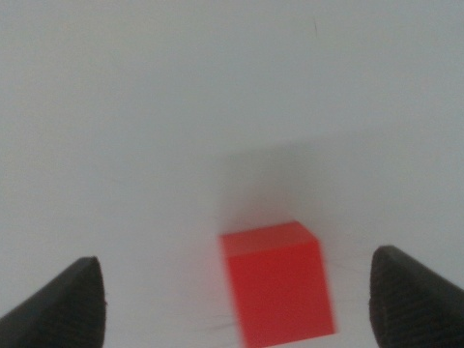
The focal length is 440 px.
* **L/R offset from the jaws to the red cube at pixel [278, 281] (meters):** right: 0.019
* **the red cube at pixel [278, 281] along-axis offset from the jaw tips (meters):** 0.069
